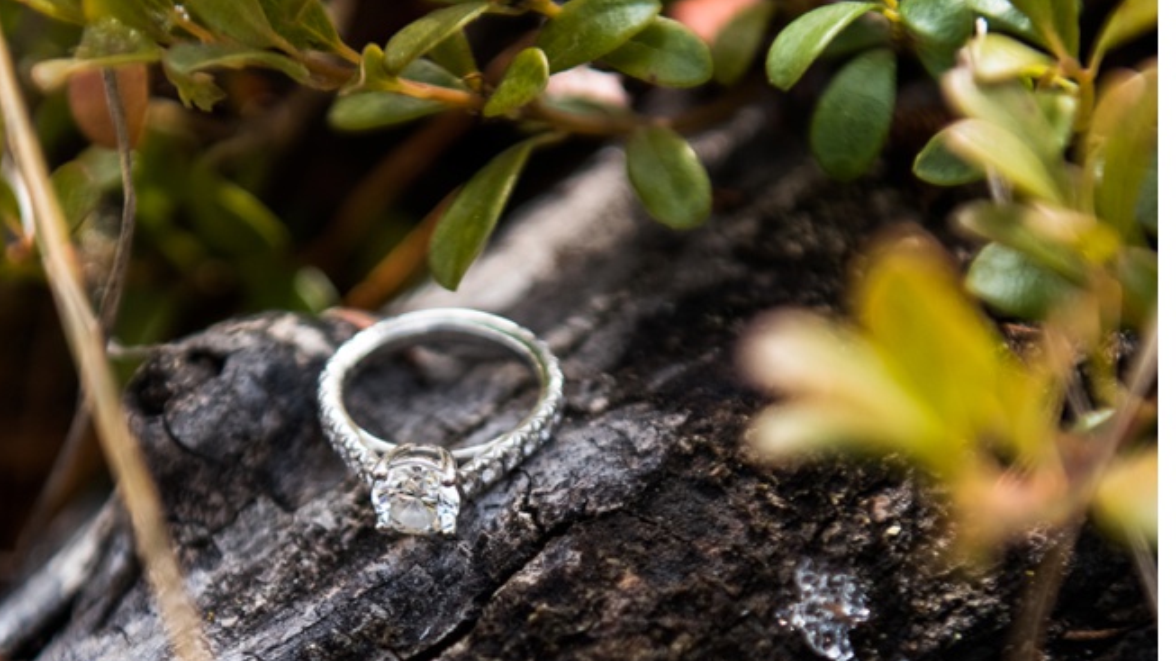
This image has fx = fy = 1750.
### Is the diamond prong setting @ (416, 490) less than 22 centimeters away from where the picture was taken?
yes

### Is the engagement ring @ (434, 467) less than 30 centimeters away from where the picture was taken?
yes

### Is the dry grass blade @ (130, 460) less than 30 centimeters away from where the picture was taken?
yes

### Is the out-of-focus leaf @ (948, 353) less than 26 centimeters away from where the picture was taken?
yes

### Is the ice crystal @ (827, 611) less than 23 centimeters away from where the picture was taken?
yes

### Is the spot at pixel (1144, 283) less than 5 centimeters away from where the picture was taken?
no

